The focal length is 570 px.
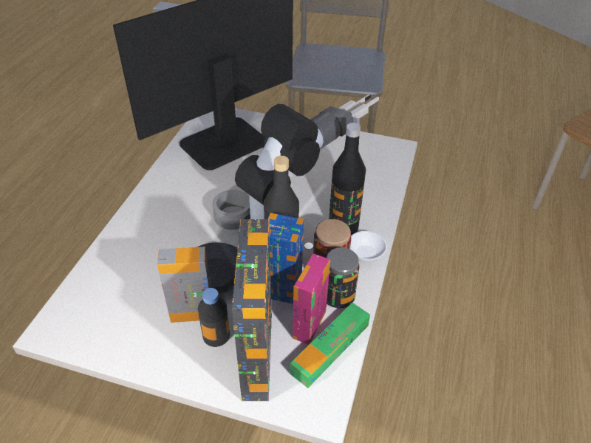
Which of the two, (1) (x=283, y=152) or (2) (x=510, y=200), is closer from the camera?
(1) (x=283, y=152)

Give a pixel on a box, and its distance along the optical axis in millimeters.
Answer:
(310, 298), 1072 millimeters

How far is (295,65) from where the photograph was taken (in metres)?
2.694

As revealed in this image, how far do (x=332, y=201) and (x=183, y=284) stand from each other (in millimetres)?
417

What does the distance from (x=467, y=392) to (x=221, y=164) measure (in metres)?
1.182

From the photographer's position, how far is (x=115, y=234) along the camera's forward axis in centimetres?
140.0

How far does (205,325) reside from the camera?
112.4cm

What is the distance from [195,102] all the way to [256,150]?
9.22 inches

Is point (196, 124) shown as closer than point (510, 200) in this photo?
Yes

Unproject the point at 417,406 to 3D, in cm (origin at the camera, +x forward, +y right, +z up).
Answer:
(195.7, 41.8, -63.6)

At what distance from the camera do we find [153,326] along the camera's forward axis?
1.207 metres

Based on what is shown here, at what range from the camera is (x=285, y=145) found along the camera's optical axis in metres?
1.219

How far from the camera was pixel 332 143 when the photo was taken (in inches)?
65.99

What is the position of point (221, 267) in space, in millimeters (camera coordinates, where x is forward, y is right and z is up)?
(1322, -172, -107)

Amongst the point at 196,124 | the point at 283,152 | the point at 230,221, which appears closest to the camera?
the point at 283,152

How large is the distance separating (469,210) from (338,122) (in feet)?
5.046

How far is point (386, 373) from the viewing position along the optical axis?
6.710ft

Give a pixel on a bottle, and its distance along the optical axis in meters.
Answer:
(213, 318), 1.106 meters

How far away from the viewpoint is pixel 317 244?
127.0 cm
